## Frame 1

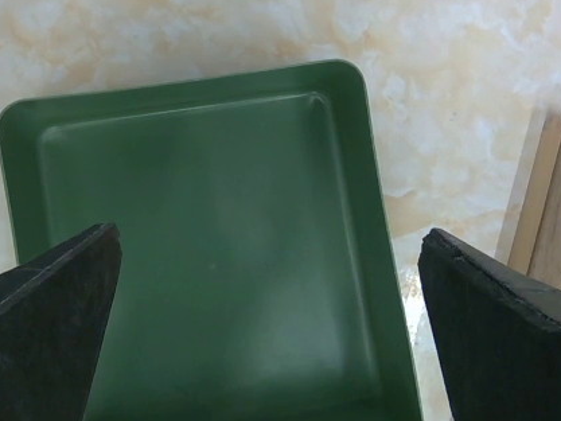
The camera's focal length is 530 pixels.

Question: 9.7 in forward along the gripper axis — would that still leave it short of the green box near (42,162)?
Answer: No.

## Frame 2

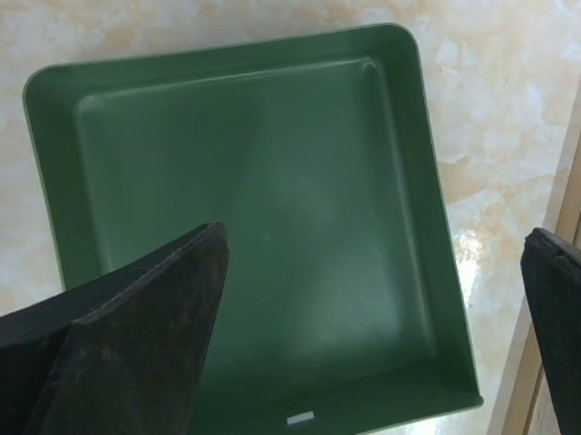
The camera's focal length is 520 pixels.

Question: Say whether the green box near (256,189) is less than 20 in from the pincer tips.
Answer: Yes.

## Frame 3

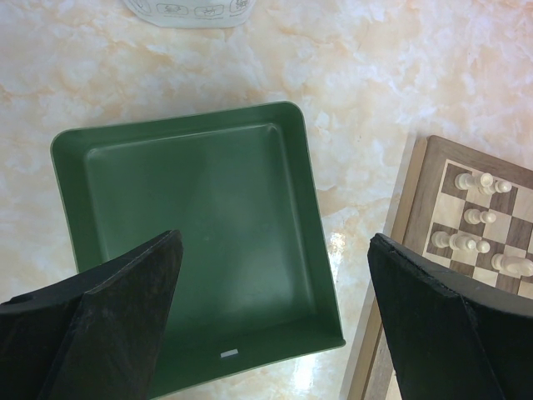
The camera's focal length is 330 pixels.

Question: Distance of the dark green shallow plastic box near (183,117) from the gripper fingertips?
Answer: 5.4 in.

